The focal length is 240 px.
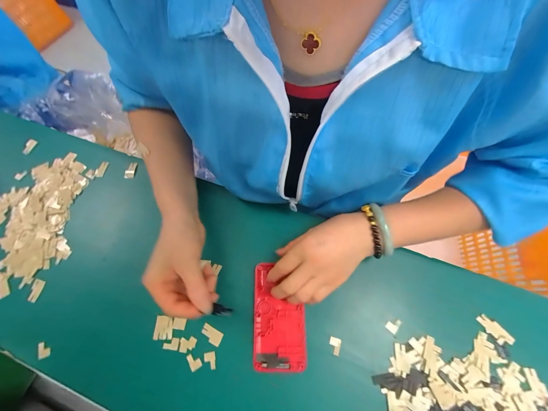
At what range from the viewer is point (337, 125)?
210 millimetres

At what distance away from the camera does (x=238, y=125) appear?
240 mm

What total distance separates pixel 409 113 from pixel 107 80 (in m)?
0.766

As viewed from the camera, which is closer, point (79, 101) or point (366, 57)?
point (366, 57)

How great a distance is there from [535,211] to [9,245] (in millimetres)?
666

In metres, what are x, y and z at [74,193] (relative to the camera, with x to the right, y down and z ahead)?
(-0.314, -0.019, 0.385)

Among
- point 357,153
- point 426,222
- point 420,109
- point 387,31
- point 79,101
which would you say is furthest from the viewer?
point 79,101

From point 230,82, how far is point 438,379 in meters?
0.381

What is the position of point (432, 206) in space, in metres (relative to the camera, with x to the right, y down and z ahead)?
(0.185, 0.001, 0.286)

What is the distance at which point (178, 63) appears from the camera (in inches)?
8.94

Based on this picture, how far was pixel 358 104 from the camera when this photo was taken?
198 mm

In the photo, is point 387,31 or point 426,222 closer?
point 387,31

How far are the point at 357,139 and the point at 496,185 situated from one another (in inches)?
6.56

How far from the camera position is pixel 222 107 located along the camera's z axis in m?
0.233

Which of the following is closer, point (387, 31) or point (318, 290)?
point (387, 31)

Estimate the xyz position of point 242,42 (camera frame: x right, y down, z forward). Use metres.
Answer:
(-0.021, -0.110, 0.165)

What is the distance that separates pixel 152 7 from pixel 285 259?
0.864 ft

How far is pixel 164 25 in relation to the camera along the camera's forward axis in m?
0.204

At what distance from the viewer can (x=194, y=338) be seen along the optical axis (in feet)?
1.000

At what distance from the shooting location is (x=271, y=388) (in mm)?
452

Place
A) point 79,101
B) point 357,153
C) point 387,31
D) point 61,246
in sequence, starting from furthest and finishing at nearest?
point 79,101 > point 61,246 > point 357,153 > point 387,31

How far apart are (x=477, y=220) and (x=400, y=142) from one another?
5.37 inches

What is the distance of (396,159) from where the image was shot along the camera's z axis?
229 millimetres
